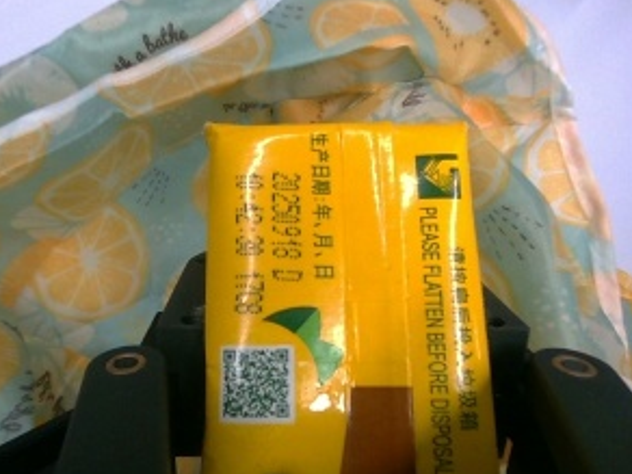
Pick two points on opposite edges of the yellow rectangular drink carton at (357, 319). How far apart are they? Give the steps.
Actual span: about 4.2 cm
Edge pixels: (204, 319), (483, 319)
Span in the image = 483 - 204 = 279 px
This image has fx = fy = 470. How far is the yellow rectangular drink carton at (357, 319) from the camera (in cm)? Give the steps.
Depth = focal length * actual span / span in the image = 470 * 4.2 / 279 = 7.1 cm
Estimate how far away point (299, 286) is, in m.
0.071
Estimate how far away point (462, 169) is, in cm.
7.6
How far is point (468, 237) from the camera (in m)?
0.074
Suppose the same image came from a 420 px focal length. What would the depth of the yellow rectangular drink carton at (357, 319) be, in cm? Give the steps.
Depth = focal length * actual span / span in the image = 420 * 4.2 / 279 = 6.3 cm
